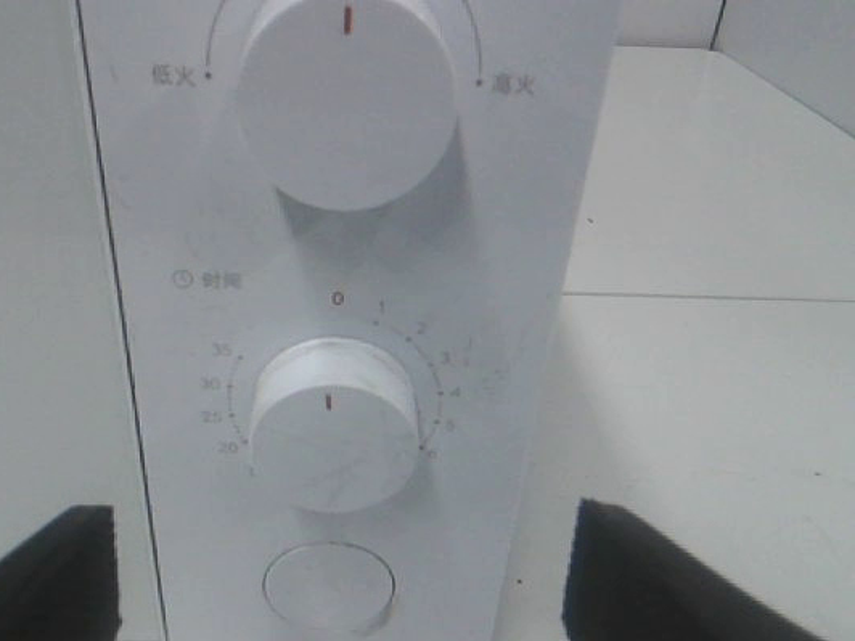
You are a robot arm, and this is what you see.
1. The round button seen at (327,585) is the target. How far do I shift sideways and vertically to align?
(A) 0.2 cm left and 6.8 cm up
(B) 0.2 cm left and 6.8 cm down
(B) 0.2 cm left and 6.8 cm down
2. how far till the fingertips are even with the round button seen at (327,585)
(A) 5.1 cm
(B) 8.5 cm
(B) 8.5 cm
